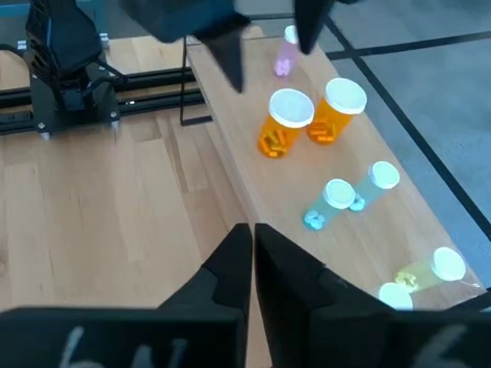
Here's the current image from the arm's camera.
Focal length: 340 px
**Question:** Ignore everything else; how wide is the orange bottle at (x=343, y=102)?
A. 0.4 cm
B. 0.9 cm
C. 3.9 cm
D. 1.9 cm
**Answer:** C. 3.9 cm

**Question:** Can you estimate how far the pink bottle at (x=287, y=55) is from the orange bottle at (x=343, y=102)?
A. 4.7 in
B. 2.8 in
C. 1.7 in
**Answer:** A. 4.7 in

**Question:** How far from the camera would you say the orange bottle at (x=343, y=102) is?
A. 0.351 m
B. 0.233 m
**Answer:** A. 0.351 m

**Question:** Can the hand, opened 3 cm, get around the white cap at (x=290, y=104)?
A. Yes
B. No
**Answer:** B. No

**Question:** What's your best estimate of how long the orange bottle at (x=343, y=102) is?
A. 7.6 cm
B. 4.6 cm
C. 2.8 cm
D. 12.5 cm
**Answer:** A. 7.6 cm

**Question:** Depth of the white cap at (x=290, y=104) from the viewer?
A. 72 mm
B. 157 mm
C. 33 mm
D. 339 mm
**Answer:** D. 339 mm

